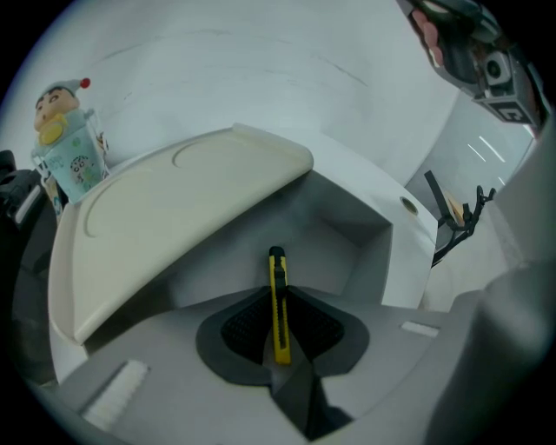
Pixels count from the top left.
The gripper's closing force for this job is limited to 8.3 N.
How far away from the viewer does pixel (357, 115) sit?
=> 566 millimetres
I want the one farther from the camera, pixel (337, 316) or pixel (307, 269).
=> pixel (307, 269)
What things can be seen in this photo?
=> There is a yellow and black utility knife, dark gripper fingers, a cream panel over a grey compartment, a light blue cup-like item with a cartoon figure, and part of another device held by a hand.
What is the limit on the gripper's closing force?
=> The closing force is limited to 8.3 N.
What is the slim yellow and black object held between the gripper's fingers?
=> A utility knife.
I'd like the distance from the camera to the yellow utility knife seen at (279, 305).
=> 98 millimetres
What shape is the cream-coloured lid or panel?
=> It is roughly a half circle, with one straight edge and one curved edge.
distance from camera to pixel (275, 286)?
=> 104 millimetres
